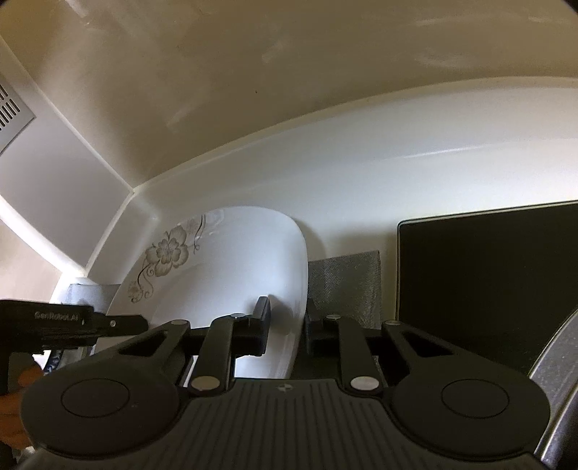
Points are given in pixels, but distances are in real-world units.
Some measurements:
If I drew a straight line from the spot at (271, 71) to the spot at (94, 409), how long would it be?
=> I'd say 23.6 cm.
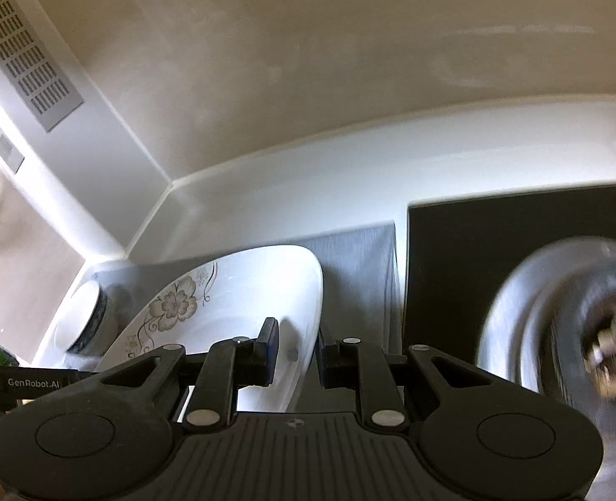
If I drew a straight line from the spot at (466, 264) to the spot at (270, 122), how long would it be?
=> I'd say 27.3 cm.
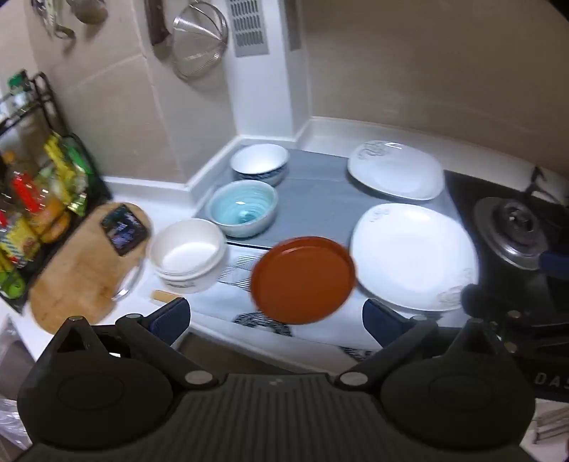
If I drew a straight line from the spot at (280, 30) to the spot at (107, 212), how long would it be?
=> I'd say 55.2 cm.
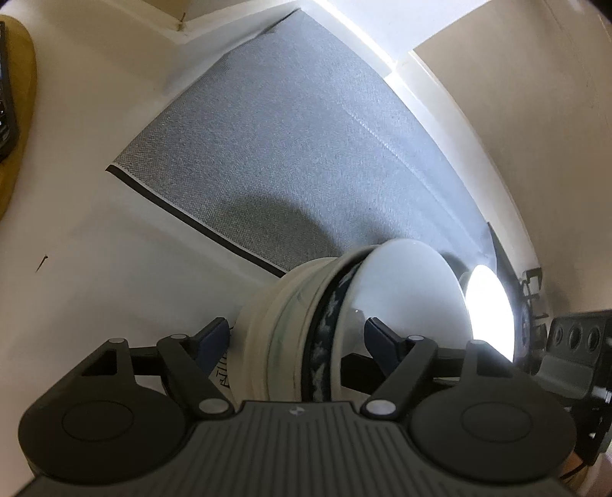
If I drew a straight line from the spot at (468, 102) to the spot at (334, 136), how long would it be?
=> I'd say 36.7 cm.
